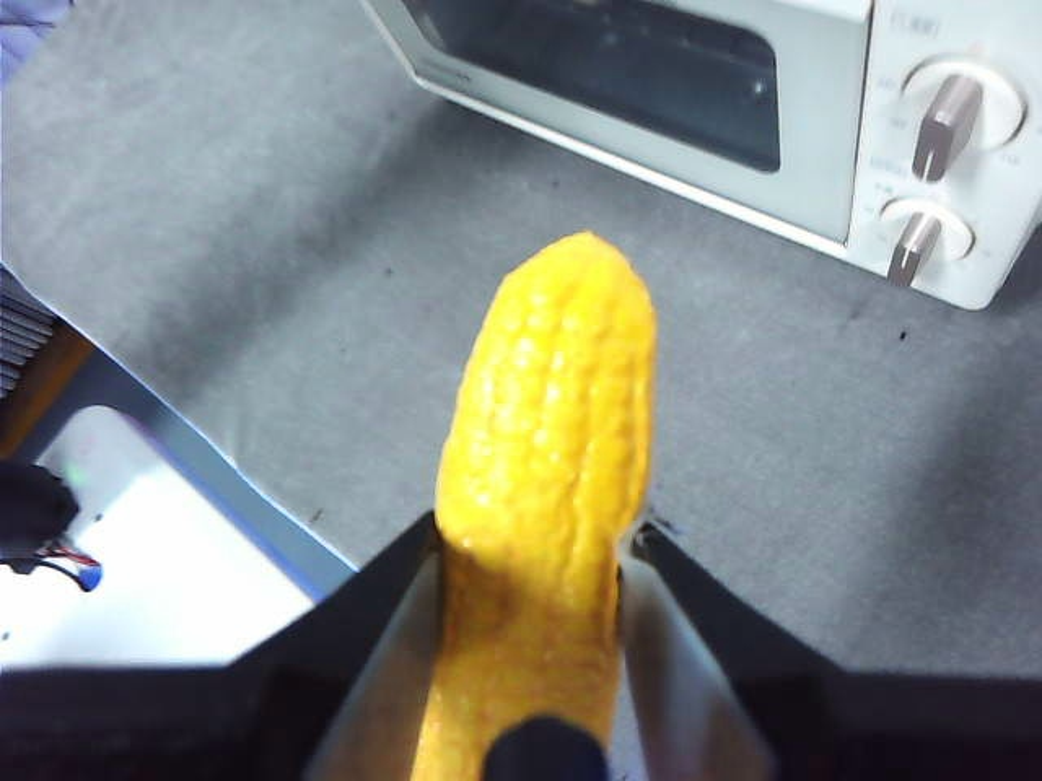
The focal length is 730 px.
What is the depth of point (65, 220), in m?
0.61
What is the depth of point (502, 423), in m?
0.11
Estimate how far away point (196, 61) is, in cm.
62.5
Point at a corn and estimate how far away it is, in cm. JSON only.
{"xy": [544, 456], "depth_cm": 11.2}
